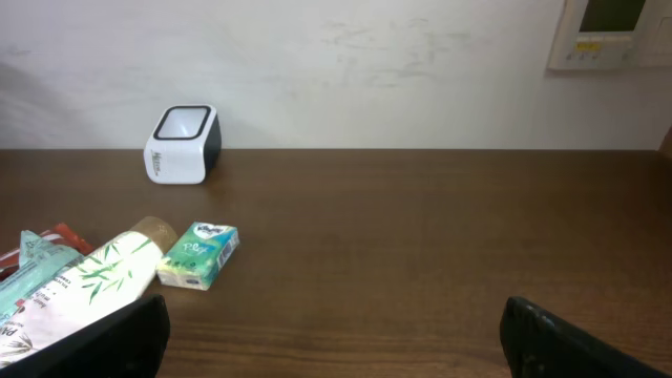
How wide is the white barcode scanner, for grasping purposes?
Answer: 11.3 cm
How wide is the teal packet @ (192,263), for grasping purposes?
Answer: 5.4 cm
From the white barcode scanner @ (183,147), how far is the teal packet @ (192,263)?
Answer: 23.2 cm
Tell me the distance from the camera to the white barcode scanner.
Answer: 49.4 cm
